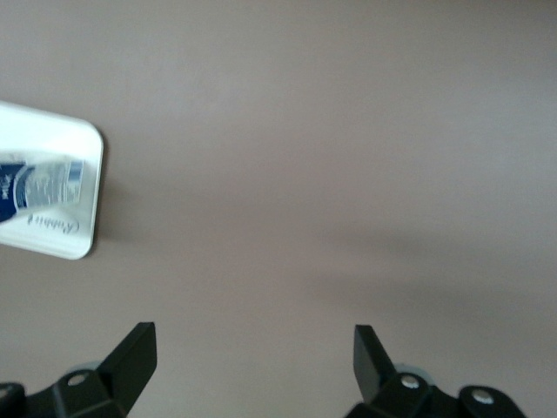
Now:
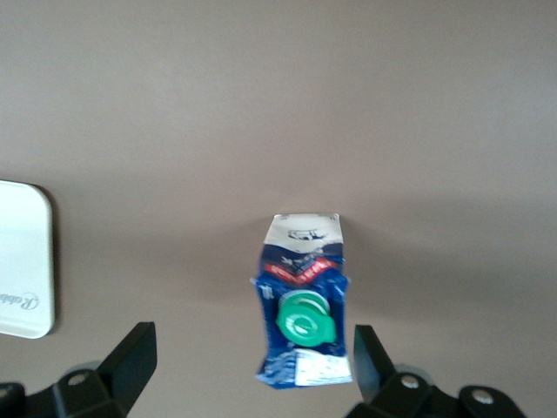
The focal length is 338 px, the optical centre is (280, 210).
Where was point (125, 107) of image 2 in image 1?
[180, 68]
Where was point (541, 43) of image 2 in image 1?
[497, 55]
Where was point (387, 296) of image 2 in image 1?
[373, 237]
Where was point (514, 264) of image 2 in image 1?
[468, 217]
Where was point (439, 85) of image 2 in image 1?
[425, 77]
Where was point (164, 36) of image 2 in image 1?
[220, 15]
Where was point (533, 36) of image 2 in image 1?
[492, 49]
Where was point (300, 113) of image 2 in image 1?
[320, 87]
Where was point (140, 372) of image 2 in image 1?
on the gripper
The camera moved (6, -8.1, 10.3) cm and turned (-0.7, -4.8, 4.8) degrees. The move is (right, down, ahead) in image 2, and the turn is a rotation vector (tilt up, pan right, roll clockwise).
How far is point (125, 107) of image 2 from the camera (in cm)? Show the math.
Match in image 1: (180, 68)
Lens distortion: small
Corrected for the turn = (180, 68) rotated by (0.7, 4.8, -4.8) degrees = (198, 74)
Parallax in x = 198 − 125 = 73 px
Pixels from centre = 198 − 280 = -82 px
Depth = (focal length × move right − pixels from centre × move ahead) ÷ parallax = (338 × 6 − (-82) × 10.3) ÷ 73 = (2028 − (-844.6)) ÷ 73 = 2872.6 ÷ 73 = 39.4 cm
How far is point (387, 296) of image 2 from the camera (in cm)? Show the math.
Match in image 1: (373, 237)
Lens distortion: small
Corrected for the turn = (373, 237) rotated by (0.7, 4.8, -4.8) degrees = (406, 224)
Parallax in y = 224 − 296 = -72 px
Pixels from centre = 224 − 210 = 14 px
Depth = (focal length × move down − pixels from centre × move ahead) ÷ parallax = (338 × (-8.1) − 14 × 10.3) ÷ (-72) = (-2737.8 − 144.2) ÷ (-72) = -2882 ÷ (-72) = 40.0 cm
